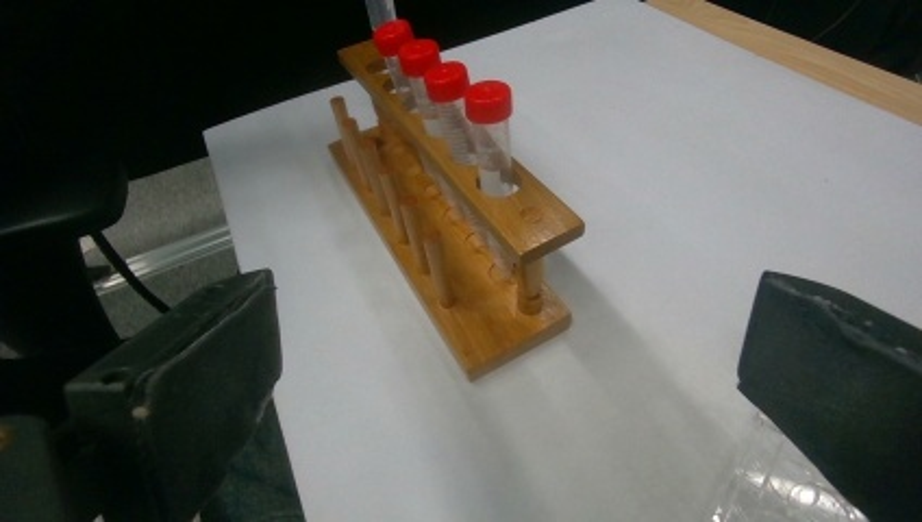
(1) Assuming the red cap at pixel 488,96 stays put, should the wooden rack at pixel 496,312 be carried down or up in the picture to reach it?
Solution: Up.
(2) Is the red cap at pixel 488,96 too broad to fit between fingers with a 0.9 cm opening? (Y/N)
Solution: Y.
